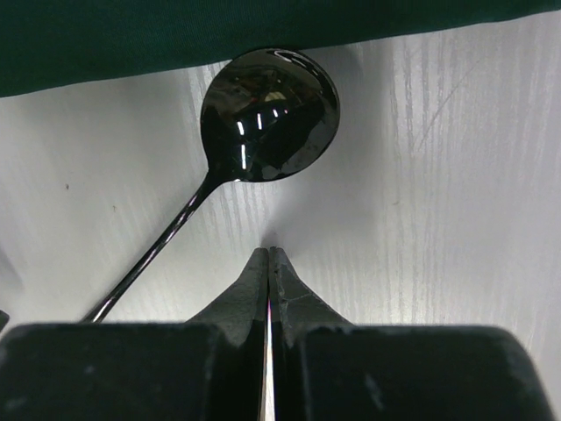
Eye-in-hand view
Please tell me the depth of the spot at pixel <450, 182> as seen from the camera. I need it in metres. About 0.128 metres.
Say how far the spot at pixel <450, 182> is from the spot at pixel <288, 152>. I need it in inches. About 2.3 inches.
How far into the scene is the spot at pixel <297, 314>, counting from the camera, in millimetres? About 82 millimetres.
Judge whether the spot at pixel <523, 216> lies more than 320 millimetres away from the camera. No.
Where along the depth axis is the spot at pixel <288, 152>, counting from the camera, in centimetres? About 11.3 centimetres.
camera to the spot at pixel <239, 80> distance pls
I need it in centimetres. About 10.4 centimetres.
